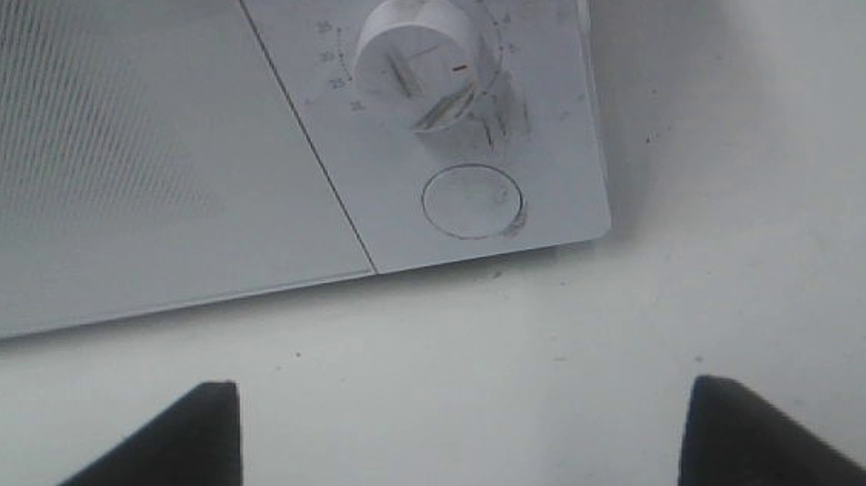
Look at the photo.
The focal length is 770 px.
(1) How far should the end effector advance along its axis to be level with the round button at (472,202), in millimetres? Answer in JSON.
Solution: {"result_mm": 156}
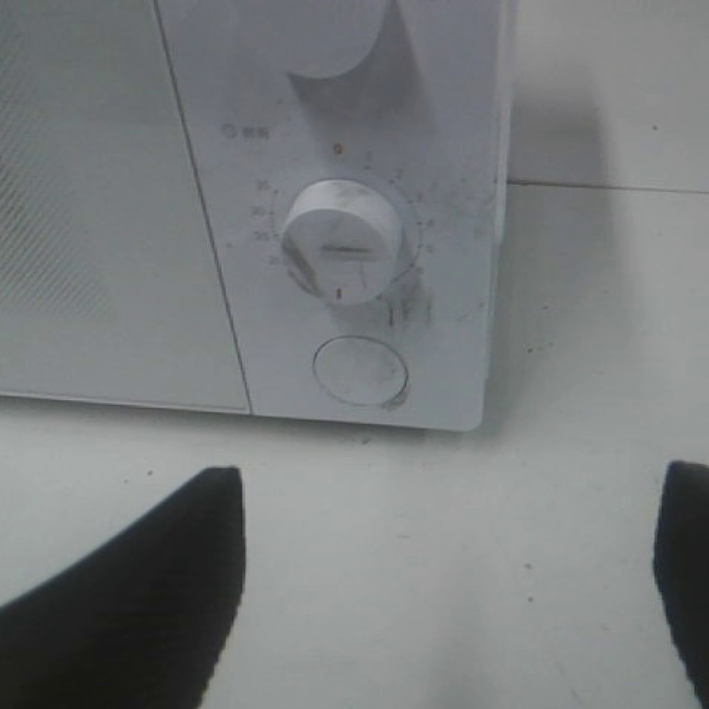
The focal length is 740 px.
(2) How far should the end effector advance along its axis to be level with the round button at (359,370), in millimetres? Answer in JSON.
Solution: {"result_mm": 153}
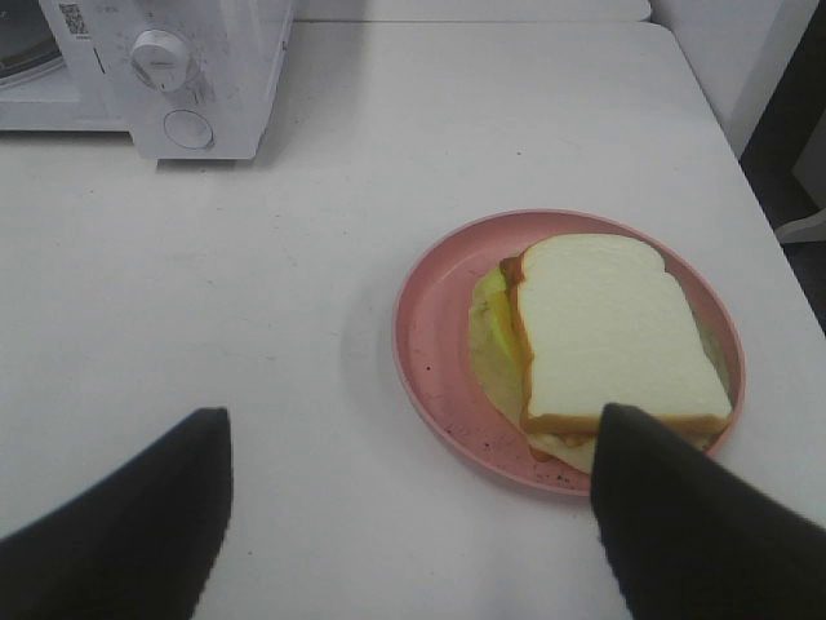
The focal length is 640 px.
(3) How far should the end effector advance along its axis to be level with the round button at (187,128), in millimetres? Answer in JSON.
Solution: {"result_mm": 406}
